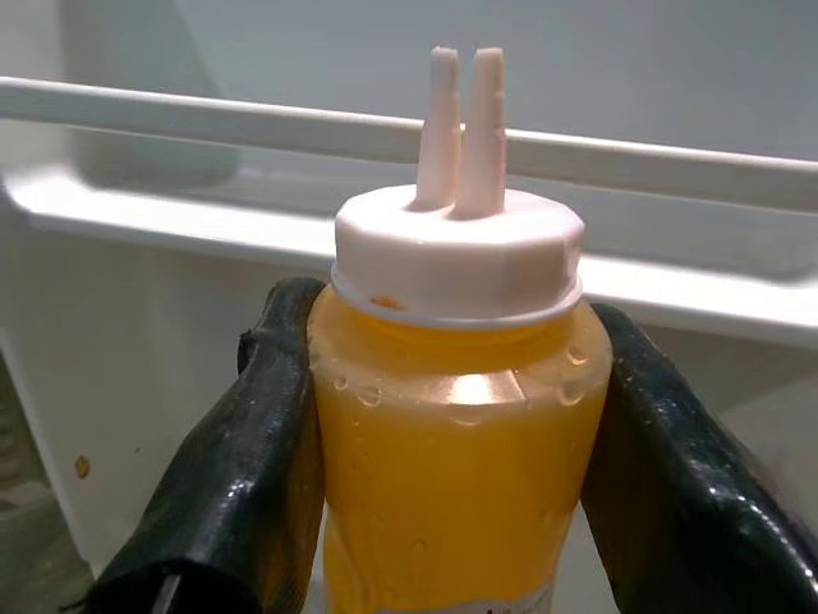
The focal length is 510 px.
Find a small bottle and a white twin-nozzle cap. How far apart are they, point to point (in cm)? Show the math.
Small bottle: at (462, 351), depth: about 6.2 cm
White twin-nozzle cap: at (455, 250), depth: about 5.7 cm
Gap across the image: about 1.2 cm
Depth gap = 6.2 - 5.7 = 0.5 cm
Total distance = sqrt(gap across the image^2 + depth gap^2) = sqrt(1.2^2 + 0.5^2) = 1.3 cm
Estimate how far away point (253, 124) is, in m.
0.169
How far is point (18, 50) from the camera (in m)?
0.202
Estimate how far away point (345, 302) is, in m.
0.067
